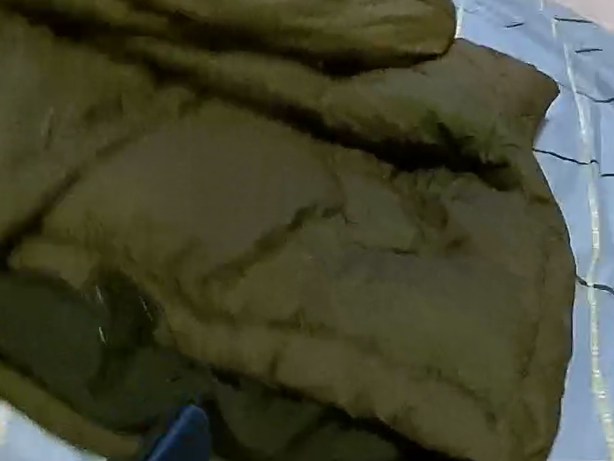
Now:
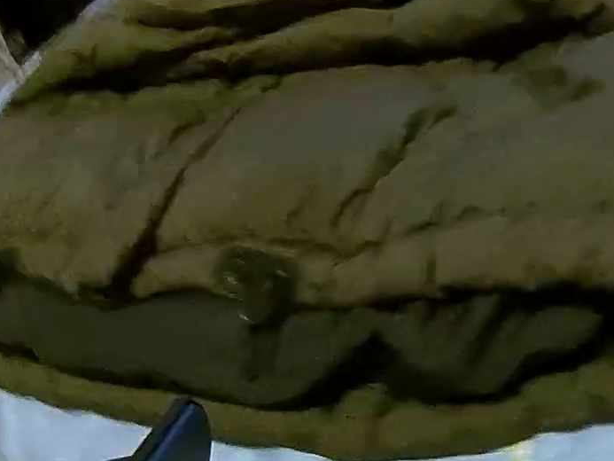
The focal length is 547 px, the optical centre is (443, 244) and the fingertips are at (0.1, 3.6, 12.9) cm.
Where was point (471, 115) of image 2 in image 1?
[354, 222]
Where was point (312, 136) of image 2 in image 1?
[212, 187]
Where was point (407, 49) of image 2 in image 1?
[323, 126]
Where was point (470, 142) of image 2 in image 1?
[345, 252]
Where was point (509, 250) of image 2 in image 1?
[344, 378]
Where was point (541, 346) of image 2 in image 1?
[346, 457]
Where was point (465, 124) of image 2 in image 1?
[347, 230]
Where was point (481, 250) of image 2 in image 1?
[321, 368]
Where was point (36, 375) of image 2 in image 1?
out of view
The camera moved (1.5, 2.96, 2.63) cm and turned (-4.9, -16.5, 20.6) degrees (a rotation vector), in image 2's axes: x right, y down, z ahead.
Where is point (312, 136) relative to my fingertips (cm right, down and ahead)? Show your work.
Same point in image 1: (212, 187)
Lens distortion: too large to triangulate
Depth by eye ≈ 25.4 cm
Right of the camera ≈ -6.3 cm
Down from the camera ≈ -5.2 cm
From the fingertips = (right, down, depth) - fingertips = (-6.3, -5.2, 25.4) - (0.1, 3.6, 12.9) = (-6.4, -8.8, 12.5) cm
Would closing now pinch that exact spot? no
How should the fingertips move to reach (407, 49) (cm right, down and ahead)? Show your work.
Same point in image 1: (323, 126)
Lens distortion: too large to triangulate
Depth by eye ≈ 33.2 cm
Right of the camera ≈ -2.3 cm
Down from the camera ≈ -12.4 cm
From the fingertips = (right, down, depth) - fingertips = (-2.3, -12.4, 33.2) - (0.1, 3.6, 12.9) = (-2.4, -16.0, 20.3) cm
Would closing now pinch that exact spot? no
